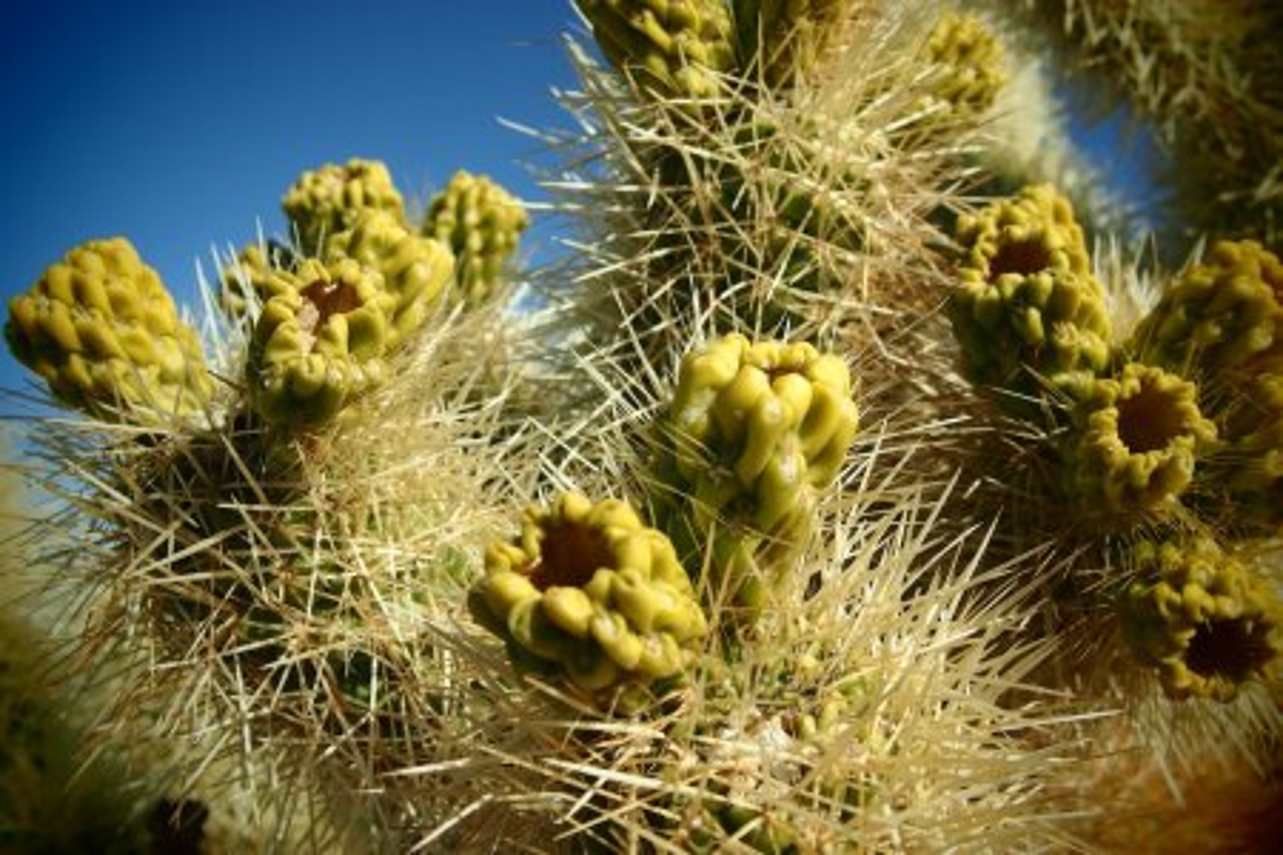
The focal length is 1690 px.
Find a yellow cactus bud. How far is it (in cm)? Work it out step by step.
Position in the image: (591, 594)
Edge pixels: (488, 548), (694, 639)
Span in the image = sqrt((694 - 488)^2 + (639 - 548)^2) = 225 px
Physical span ≈ 2.8 cm
Depth = focal length * physical span / span in the image = 1690 * 2.8 / 225 = 21.0 cm
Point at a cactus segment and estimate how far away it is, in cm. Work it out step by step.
Position in the image: (759, 446)
Edge pixels: (742, 602), (771, 343)
Span in the image = sqrt((771 - 742)^2 + (602 - 343)^2) = 261 px
Physical span ≈ 3.6 cm
Depth = focal length * physical span / span in the image = 1690 * 3.6 / 261 = 23.3 cm
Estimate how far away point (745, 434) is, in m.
0.23
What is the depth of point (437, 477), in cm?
29.6
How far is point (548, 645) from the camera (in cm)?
21.1
